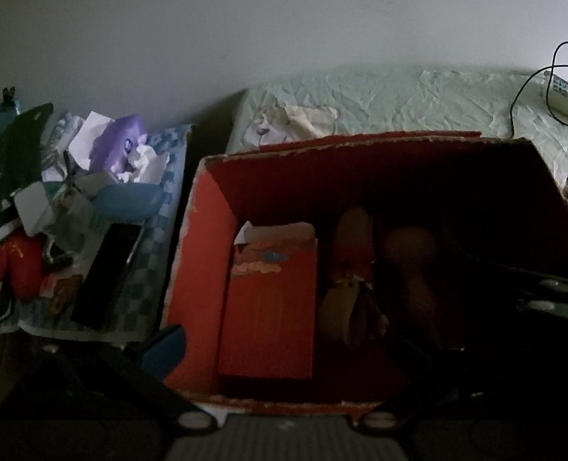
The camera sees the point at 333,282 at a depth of 274 mm.
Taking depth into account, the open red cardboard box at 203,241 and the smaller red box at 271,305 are 80 mm apart.
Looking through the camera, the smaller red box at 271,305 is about 266 mm away.
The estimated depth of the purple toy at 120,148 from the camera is 490 mm.
